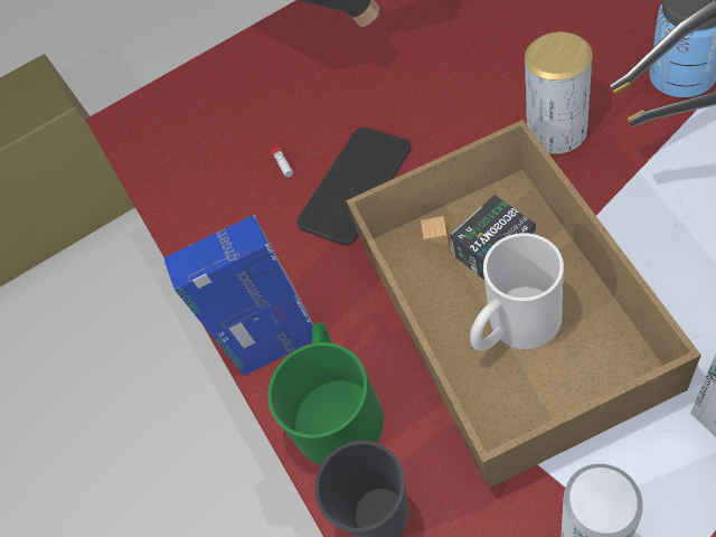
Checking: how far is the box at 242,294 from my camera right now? 27.2 in
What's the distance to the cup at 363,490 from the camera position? 27.4 in
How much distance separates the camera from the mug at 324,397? 29.9 in
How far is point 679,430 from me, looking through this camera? 26.6 in
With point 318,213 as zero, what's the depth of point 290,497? 22.3 in
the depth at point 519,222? 30.2 in
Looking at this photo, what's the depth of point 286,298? 28.4 in
